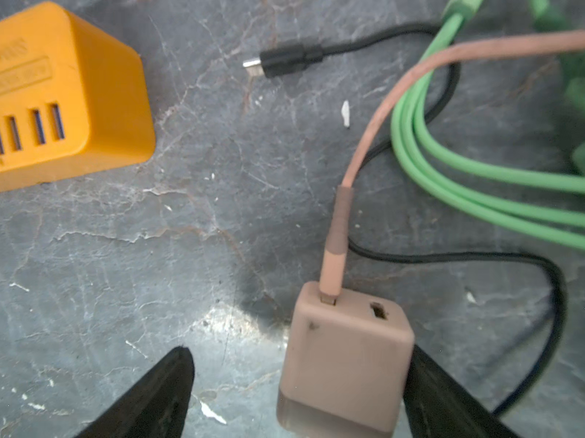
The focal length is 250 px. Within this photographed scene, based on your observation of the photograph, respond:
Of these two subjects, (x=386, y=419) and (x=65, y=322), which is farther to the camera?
(x=65, y=322)

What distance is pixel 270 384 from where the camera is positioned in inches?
4.66

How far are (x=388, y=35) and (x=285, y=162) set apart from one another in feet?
0.188

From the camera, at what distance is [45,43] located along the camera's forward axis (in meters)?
0.086

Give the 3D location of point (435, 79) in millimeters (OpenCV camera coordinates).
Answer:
(52, -47, 87)

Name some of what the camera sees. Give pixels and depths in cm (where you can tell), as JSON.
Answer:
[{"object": "matching cable", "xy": [343, 227]}, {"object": "pinkish-brown plug", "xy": [346, 356], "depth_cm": 7.6}, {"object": "orange power strip", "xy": [46, 95], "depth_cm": 8.9}]

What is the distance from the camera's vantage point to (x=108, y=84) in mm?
94

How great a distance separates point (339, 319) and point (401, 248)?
1.56 inches

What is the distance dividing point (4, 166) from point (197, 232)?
0.251ft

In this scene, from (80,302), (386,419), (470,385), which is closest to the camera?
(386,419)

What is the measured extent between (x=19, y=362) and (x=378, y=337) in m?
0.220

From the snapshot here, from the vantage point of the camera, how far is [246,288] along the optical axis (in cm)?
11.5

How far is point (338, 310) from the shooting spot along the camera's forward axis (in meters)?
0.080

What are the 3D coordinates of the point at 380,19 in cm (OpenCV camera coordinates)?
(3.2, -6.9, 8.9)

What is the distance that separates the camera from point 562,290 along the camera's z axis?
87 millimetres

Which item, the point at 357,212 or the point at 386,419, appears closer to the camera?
the point at 386,419

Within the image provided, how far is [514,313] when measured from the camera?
91 millimetres

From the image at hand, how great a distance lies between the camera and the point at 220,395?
0.125m
